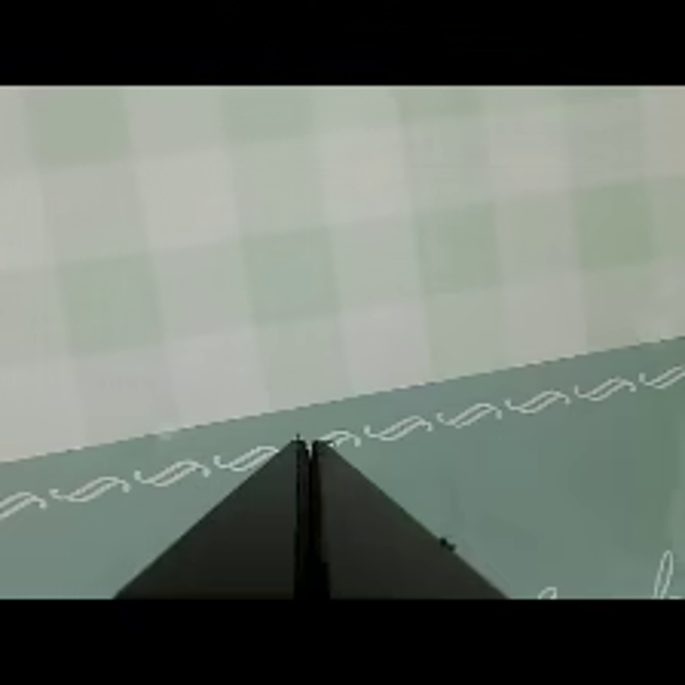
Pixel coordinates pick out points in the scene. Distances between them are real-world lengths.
A straight line from point (426, 126) to point (47, 399) would be 205 mm long.
Along the camera's viewing axis, point (426, 126) is 331 mm out.
Point (613, 270) lies at roughly 353 mm from the camera.
The camera is separated from point (359, 181) by 328 mm.
